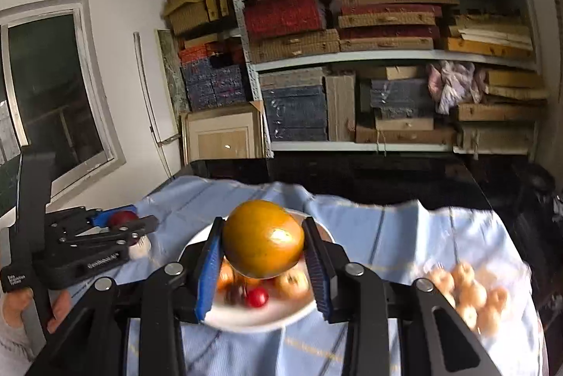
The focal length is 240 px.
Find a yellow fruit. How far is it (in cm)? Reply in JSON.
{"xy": [263, 239], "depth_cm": 9.8}
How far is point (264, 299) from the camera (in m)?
0.285
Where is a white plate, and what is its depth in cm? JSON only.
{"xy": [278, 313], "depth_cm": 27.5}
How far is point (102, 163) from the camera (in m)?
1.300
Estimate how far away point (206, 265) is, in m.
0.082
